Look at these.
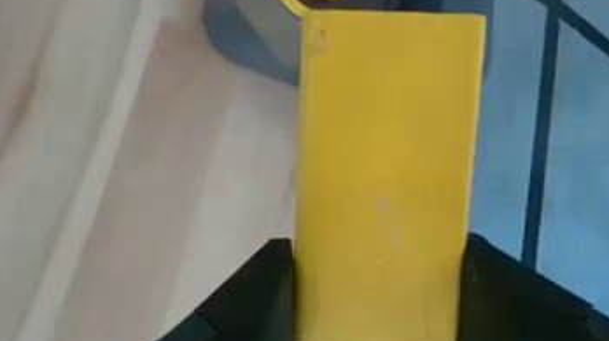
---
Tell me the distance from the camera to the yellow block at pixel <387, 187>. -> It's roughly 10 cm from the lens.
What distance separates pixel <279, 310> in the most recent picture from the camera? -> Looks like 8 cm.
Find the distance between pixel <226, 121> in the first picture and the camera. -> Pixel <226, 121> in the first picture sits about 30 cm away.
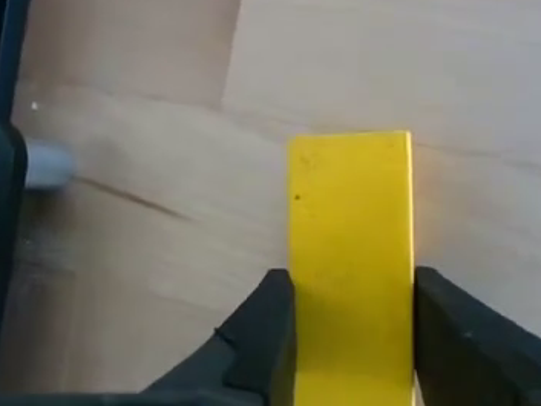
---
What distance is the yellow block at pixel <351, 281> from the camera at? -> Its depth is about 9 cm.
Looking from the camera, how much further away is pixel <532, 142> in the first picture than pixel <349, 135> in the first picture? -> Around 168 cm, I think.
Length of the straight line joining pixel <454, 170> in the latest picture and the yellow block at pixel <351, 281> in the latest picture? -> 3 cm or so.
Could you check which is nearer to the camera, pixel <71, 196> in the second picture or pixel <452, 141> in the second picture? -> Pixel <452, 141> in the second picture is closer to the camera.
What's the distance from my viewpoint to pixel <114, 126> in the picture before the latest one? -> It's 27 cm away.
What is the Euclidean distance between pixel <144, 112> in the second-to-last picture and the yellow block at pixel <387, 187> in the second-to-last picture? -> I get 21 cm.
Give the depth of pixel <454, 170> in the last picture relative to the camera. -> Its depth is about 10 cm.
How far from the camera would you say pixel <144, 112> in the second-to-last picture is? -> Looks like 28 cm.
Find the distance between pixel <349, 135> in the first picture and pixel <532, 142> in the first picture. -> It's about 183 cm.
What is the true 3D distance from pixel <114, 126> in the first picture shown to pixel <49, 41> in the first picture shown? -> Roughly 5 cm.
